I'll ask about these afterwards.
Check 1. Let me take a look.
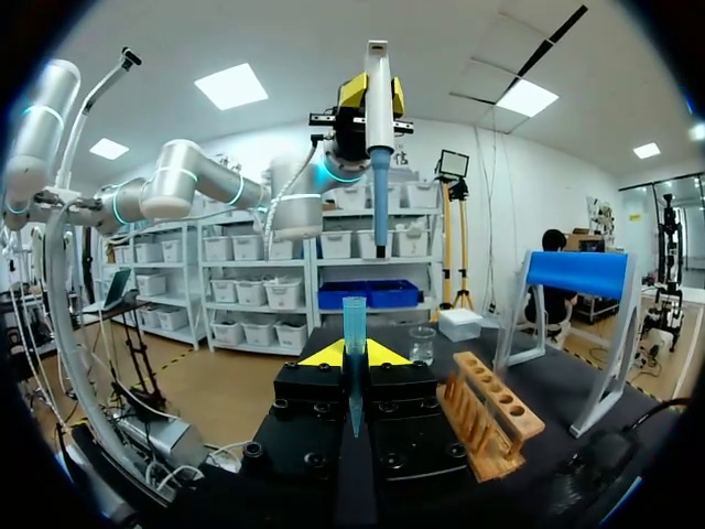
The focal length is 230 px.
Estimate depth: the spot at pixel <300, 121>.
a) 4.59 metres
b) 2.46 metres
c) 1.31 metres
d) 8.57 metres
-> b)
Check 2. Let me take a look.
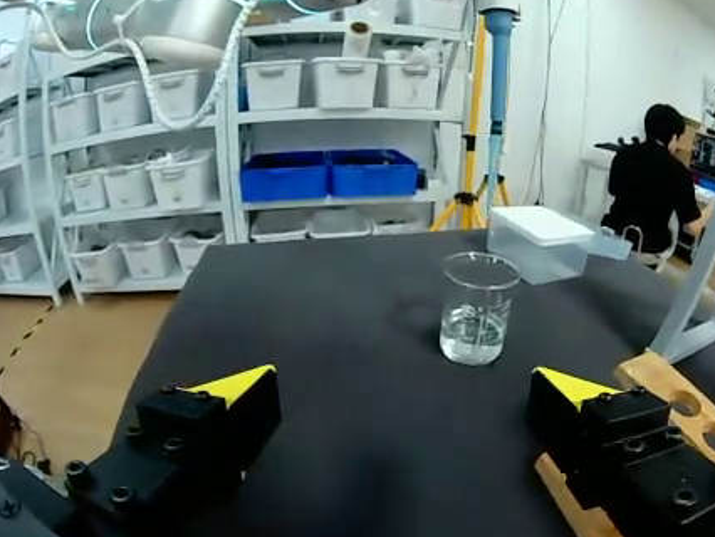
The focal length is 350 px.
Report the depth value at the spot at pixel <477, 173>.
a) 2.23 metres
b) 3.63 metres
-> a)
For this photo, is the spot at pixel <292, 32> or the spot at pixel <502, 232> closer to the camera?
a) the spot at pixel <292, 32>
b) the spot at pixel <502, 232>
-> b)
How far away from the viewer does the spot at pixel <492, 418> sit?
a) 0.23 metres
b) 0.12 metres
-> a)
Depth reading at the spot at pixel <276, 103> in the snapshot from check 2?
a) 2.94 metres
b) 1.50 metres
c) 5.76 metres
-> b)
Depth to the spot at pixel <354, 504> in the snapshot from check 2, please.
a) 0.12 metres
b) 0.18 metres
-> b)
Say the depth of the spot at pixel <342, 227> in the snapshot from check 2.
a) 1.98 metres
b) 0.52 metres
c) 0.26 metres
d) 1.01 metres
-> a)
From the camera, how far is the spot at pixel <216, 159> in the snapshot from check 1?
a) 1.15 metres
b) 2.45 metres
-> b)
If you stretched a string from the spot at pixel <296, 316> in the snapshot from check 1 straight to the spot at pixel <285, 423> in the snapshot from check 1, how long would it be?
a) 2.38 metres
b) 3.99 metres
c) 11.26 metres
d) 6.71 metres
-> a)
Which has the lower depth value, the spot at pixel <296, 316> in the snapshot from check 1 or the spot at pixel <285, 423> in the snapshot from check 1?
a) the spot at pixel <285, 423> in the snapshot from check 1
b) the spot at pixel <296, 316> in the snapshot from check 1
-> a)
